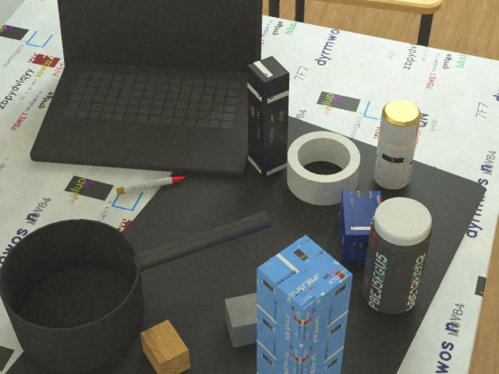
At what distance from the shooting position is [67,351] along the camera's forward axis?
105.8 centimetres

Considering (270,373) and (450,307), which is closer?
(270,373)

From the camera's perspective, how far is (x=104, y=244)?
3.812 ft

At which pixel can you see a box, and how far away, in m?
(356,222), 1.185 m

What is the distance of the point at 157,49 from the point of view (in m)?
1.448

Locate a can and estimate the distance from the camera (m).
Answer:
(396, 144), 1.230 m

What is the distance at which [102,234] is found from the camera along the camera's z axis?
3.768ft

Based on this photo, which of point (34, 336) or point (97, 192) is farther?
point (97, 192)

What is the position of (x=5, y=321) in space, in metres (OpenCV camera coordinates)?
(-0.315, 0.173, 1.151)

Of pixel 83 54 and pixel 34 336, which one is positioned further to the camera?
pixel 83 54

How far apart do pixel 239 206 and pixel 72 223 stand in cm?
25.5

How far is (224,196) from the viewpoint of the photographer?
129.5 centimetres

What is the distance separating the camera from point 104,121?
1.388 metres

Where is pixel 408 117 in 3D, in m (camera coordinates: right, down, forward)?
(0.215, -0.094, 1.210)

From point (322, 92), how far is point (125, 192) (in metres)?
0.375

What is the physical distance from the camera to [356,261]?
47.69 inches

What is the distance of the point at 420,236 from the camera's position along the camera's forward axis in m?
1.045

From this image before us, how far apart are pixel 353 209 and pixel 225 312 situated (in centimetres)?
22.4

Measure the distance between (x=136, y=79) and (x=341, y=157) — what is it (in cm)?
37.3
